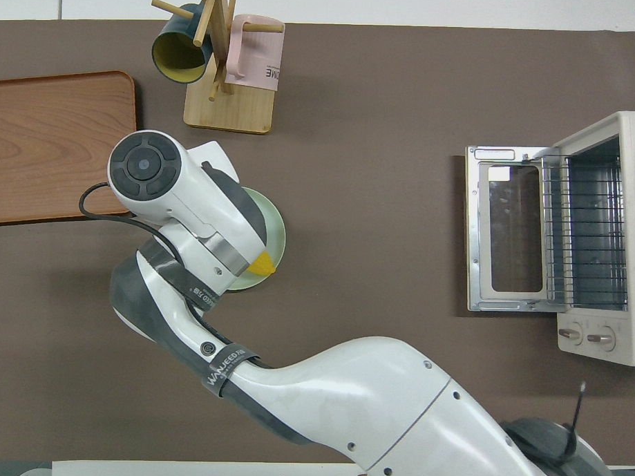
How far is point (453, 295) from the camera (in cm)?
84.3
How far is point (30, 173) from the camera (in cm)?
85.0
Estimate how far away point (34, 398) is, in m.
0.82
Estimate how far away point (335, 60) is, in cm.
88.4
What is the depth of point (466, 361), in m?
0.84
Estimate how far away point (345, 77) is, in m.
0.88
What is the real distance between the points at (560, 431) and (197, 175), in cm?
40.2
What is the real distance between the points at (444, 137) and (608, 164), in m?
0.28
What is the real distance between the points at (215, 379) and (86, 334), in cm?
49.5
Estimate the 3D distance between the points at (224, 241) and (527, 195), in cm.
65.2
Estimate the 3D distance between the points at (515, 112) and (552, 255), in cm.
27.5
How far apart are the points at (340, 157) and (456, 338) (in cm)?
38.4
